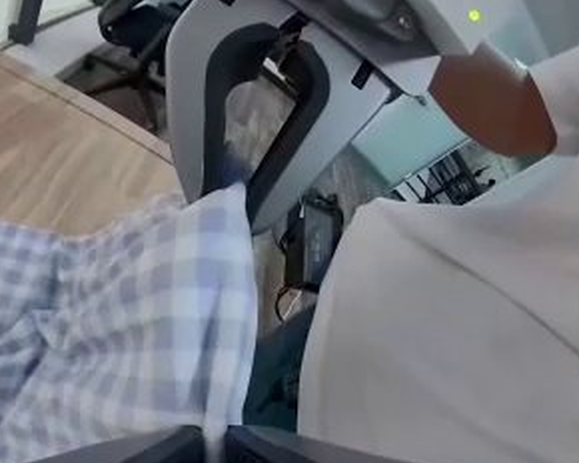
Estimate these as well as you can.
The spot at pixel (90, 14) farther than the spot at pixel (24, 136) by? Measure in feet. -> 4.4
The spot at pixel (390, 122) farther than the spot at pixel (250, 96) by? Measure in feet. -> 3.0
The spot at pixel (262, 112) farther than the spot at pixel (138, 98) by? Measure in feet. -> 3.8
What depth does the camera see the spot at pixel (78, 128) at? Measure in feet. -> 1.1
